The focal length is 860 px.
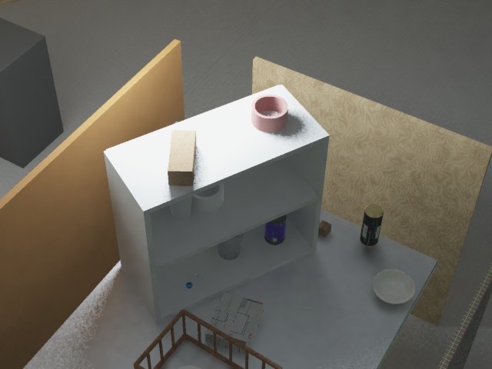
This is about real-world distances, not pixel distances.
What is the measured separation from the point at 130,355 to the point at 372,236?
2.486ft

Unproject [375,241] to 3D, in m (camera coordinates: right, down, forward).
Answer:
(0.373, 0.163, 2.469)

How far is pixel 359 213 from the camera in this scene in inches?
115.82

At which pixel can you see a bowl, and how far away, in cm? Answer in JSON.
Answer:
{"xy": [393, 286], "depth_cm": 238.3}

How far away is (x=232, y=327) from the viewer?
2.239m

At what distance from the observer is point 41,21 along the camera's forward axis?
4347 mm

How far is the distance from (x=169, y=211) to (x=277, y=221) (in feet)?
1.057

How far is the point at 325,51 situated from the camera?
4.207 metres

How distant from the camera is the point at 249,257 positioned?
2432 millimetres

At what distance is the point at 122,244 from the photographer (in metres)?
2.300

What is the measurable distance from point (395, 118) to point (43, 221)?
108.2 cm

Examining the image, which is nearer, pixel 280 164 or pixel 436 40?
pixel 280 164

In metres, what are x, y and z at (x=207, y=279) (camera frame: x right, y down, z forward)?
(-0.106, 0.263, 2.378)

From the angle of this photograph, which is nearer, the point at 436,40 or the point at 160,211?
the point at 160,211

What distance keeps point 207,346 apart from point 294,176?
20.24 inches

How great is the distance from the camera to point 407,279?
2.377 meters

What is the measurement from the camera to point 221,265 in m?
2.412

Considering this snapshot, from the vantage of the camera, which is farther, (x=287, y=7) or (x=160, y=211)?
(x=287, y=7)

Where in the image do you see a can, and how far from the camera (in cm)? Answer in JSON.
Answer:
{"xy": [371, 224], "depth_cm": 241.2}
